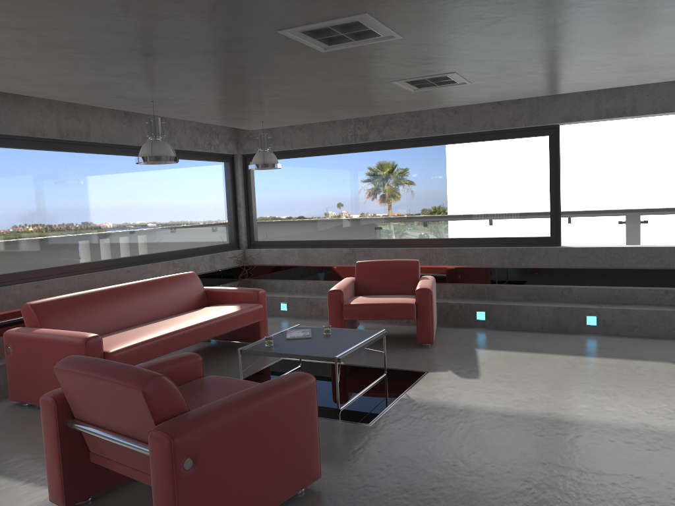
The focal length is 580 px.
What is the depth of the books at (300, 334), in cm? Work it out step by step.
Edge pixels: (286, 334), (311, 333)
Physical size ≈ 23.8 cm
Apparent size = √((311 − 286)² + (334 − 333)²) = 25 px
Depth = focal length × physical size / apparent size = 580 × 23.8 / 25 = 552.2 cm
